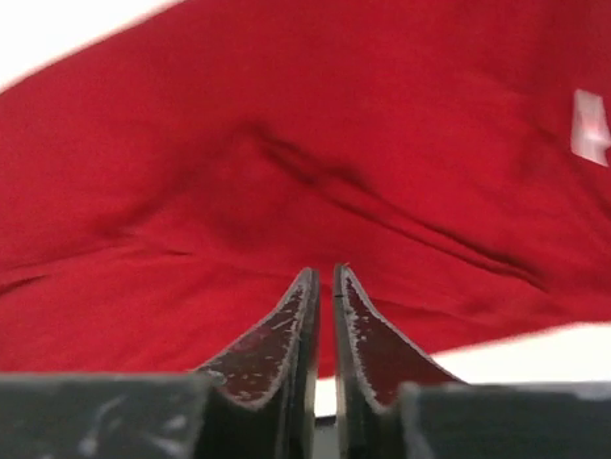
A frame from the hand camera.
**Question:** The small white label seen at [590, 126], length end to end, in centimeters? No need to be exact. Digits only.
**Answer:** 3

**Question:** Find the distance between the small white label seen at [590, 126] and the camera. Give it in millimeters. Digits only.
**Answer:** 239

